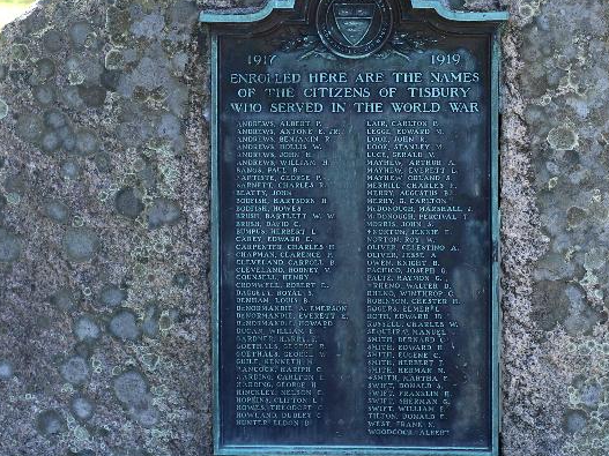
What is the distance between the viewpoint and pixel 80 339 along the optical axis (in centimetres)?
447

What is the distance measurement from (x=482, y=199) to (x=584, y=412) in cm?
87

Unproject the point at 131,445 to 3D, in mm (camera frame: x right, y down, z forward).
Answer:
(-642, 806, 4511)

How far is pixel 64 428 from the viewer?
14.9 ft

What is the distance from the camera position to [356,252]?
4.30 metres

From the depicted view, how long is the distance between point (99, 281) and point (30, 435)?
66 centimetres

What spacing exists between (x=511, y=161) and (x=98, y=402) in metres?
1.76

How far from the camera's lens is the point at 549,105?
413 centimetres

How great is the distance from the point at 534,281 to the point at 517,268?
0.25ft

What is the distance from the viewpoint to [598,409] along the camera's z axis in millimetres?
4299

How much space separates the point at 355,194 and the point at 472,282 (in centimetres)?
52

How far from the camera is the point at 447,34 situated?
4102 mm

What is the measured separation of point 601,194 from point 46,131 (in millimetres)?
2004

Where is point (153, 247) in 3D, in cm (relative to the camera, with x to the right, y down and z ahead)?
(-55, 7, 437)

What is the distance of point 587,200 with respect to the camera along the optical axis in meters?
4.17

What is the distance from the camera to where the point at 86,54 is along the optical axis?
432 centimetres

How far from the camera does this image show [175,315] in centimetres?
440

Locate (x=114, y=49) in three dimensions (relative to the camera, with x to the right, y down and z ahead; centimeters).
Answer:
(-67, -64, 429)
